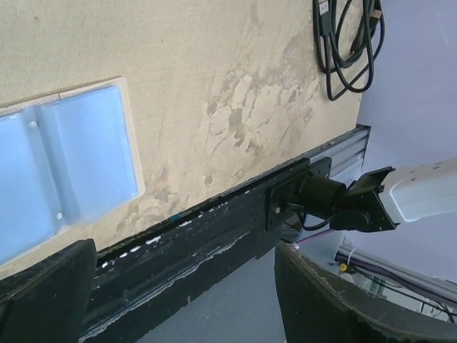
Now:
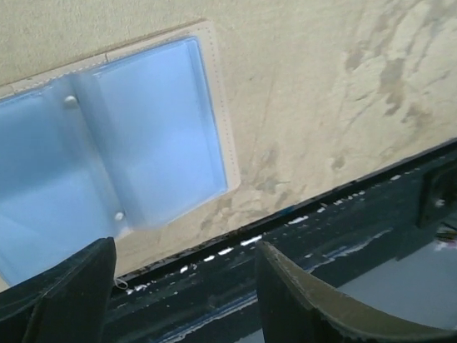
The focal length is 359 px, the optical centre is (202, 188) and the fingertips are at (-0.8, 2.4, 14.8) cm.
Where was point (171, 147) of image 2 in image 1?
[100, 161]
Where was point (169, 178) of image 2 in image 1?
[97, 185]
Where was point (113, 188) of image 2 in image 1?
[57, 193]
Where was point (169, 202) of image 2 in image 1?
[97, 205]
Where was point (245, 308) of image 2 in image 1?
[151, 300]
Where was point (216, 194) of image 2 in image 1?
[129, 198]
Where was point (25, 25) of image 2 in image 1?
[6, 71]
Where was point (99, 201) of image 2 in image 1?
[46, 202]
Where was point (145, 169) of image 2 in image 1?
[83, 178]
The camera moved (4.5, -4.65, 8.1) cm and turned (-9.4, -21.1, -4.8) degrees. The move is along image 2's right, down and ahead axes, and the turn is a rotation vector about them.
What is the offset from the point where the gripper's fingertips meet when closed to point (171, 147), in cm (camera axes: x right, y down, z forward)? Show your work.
Match in image 1: (100, 161)
Lens distortion: small
With the camera's turn undone = (100, 161) rotated by (9.4, 21.1, 4.8) degrees = (239, 99)
Disparity in x = 239 - 171 = 68 px
Pixels from centre = 239 - 202 = 37 px
Depth = (focal length * move right - pixels from centre * move ahead) / disparity = (359 * 4.5 - 37 * 8.1) / 68 = (1615.5 - 299.7) / 68 = 1315.8 / 68 = 19.3 cm
Right of the camera = (x - centre x) * depth / focal length = (171 - 202) * 19.3 / 359 = -1.7 cm
Down from the camera = (y - centre y) * depth / focal length = (147 - 188) * 19.3 / 359 = -2.2 cm
From the fingertips = (right, down, depth) - fingertips = (-1.7, -2.2, 19.3) - (-0.8, 2.4, 14.8) = (-0.9, -4.6, 4.5) cm
Between the fingers? no
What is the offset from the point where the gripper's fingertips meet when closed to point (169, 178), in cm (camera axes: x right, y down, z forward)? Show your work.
Match in image 1: (97, 185)
Lens distortion: small
With the camera's turn undone = (97, 185) rotated by (9.4, 21.1, 4.8) degrees = (235, 123)
Disparity in x = 235 - 169 = 66 px
Pixels from centre = 235 - 202 = 33 px
Depth = (focal length * move right - pixels from centre * move ahead) / disparity = (359 * 4.5 - 33 * 8.1) / 66 = (1615.5 - 267.3) / 66 = 1348.2 / 66 = 20.4 cm
Right of the camera = (x - centre x) * depth / focal length = (169 - 202) * 20.4 / 359 = -1.9 cm
Down from the camera = (y - centre y) * depth / focal length = (178 - 188) * 20.4 / 359 = -0.6 cm
From the fingertips = (right, down, depth) - fingertips = (-1.9, -0.6, 20.4) - (-0.8, 2.4, 14.8) = (-1.1, -3.0, 5.6) cm
Between the fingers? no
